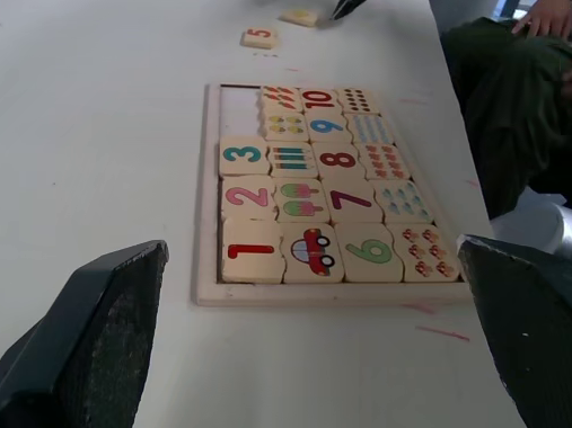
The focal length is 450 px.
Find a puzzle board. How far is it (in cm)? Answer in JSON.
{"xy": [320, 213], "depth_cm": 22.9}
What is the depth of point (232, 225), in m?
0.214
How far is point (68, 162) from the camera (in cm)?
24.5
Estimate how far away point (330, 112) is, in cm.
30.7
